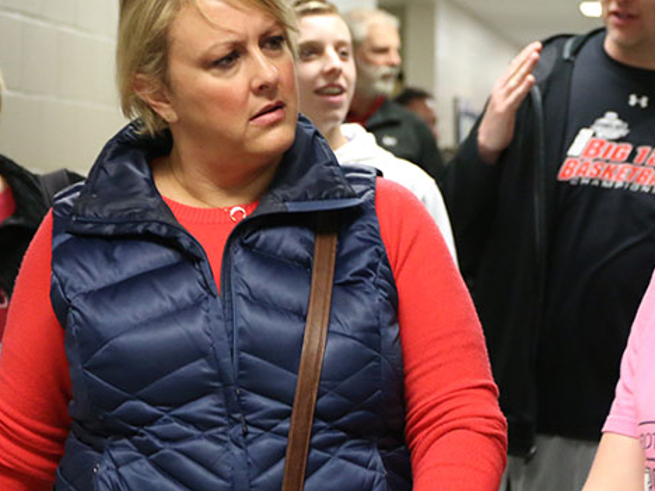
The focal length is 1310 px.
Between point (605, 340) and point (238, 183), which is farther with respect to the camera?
point (605, 340)

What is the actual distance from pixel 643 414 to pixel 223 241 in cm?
61

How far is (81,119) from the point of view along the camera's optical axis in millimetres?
5338

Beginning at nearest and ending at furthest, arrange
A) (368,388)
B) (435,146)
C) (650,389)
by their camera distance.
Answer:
1. (650,389)
2. (368,388)
3. (435,146)

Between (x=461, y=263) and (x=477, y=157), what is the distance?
0.79 feet

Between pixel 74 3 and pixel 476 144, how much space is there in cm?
281

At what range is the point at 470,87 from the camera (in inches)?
589

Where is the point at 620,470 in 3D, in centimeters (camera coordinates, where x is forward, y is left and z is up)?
(142, -32, -25)

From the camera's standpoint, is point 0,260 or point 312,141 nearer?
point 312,141

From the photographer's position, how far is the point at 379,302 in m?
1.65

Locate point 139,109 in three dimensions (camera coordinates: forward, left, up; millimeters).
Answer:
(1885, 264, 191)

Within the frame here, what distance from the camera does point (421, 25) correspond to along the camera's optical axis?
12930mm

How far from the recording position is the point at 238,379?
5.25 ft

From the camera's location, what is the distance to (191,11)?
5.83 ft

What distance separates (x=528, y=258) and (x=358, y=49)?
2.04 meters

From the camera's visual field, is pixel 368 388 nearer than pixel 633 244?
Yes

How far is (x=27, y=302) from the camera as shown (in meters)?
1.79

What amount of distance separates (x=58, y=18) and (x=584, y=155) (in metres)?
2.88

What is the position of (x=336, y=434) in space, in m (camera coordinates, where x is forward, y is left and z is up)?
(1.60, -0.01, -0.23)

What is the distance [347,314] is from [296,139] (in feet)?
0.98

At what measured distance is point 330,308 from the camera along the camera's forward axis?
1.63m

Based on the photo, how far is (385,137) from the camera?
17.4 ft

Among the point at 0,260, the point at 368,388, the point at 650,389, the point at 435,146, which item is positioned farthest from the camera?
the point at 435,146
